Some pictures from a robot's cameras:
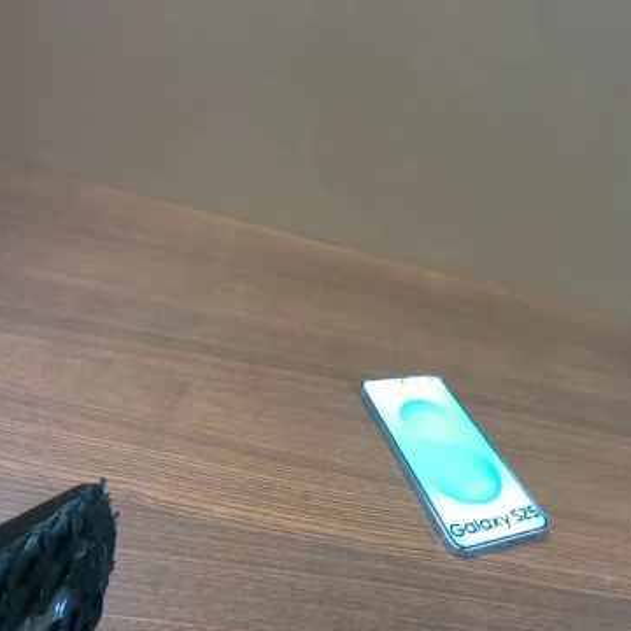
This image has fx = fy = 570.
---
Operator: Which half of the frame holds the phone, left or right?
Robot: Right.
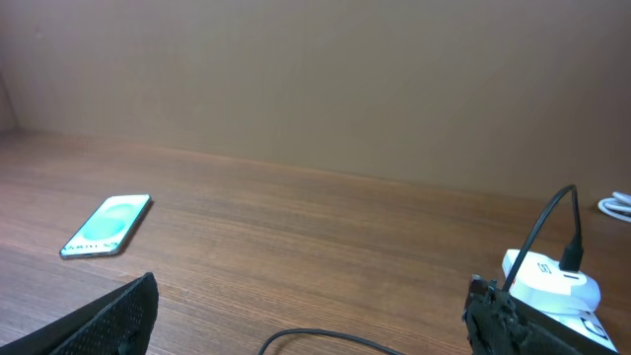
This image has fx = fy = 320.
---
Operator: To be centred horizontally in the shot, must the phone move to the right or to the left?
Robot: Right.
